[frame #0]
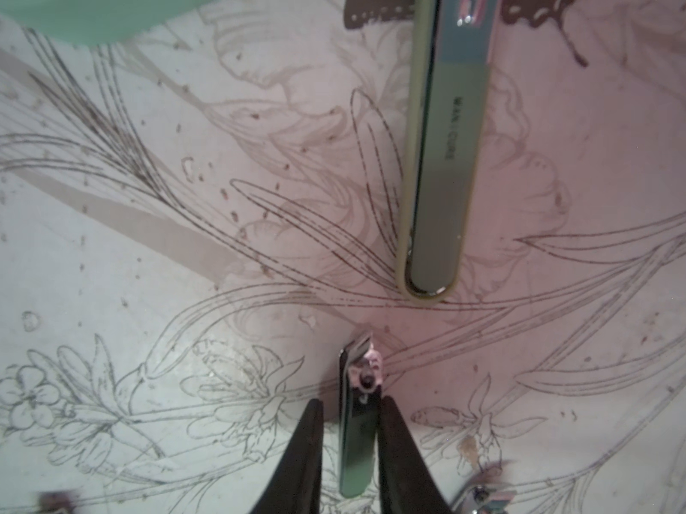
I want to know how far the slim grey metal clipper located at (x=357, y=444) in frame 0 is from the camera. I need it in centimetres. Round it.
9
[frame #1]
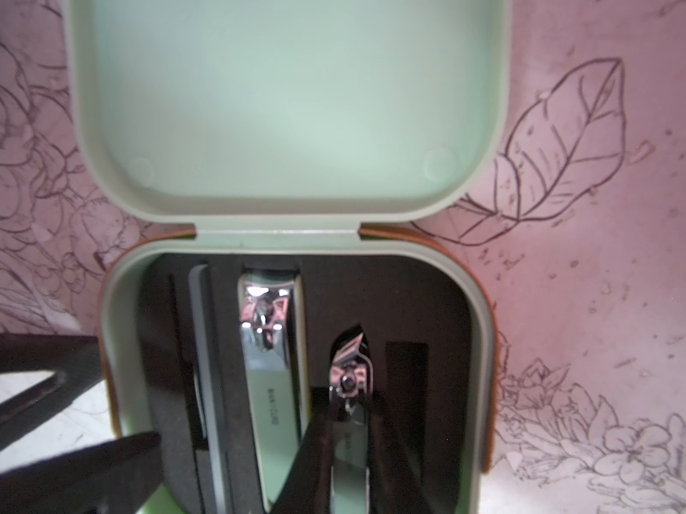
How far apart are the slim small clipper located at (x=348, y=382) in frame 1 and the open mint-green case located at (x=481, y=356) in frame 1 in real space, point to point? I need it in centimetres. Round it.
4
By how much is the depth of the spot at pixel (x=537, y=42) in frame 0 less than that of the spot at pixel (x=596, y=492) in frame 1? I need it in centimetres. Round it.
2
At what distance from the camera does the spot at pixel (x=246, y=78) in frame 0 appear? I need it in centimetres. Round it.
8
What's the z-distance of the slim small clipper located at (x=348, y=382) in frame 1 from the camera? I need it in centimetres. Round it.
8
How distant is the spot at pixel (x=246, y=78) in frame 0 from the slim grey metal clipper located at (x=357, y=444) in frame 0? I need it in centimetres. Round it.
11
